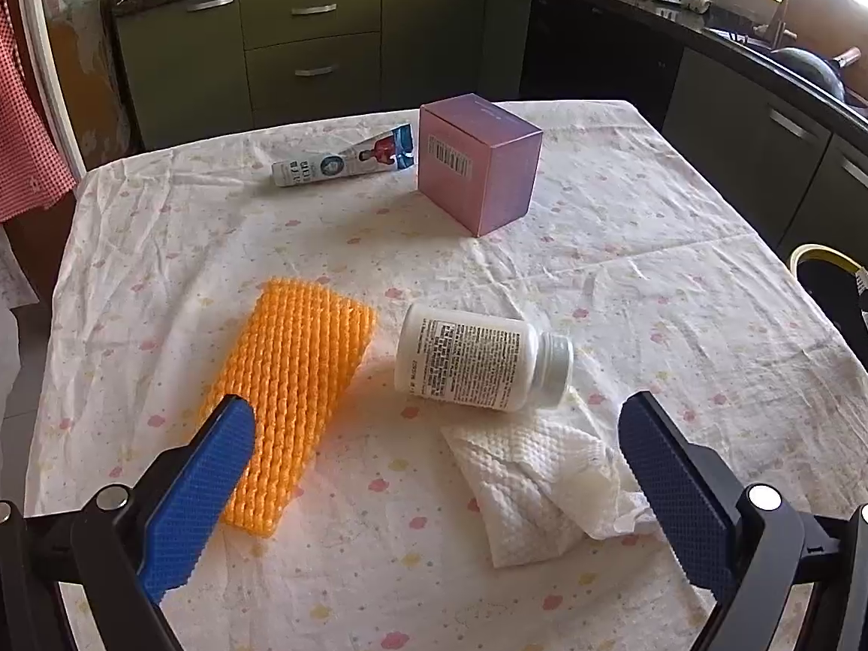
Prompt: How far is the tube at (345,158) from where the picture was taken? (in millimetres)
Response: 371 mm.

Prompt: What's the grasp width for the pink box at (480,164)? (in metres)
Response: 0.093 m.

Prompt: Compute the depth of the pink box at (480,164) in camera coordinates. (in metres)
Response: 0.303 m.

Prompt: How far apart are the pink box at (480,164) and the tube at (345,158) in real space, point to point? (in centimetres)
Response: 12.7 cm.

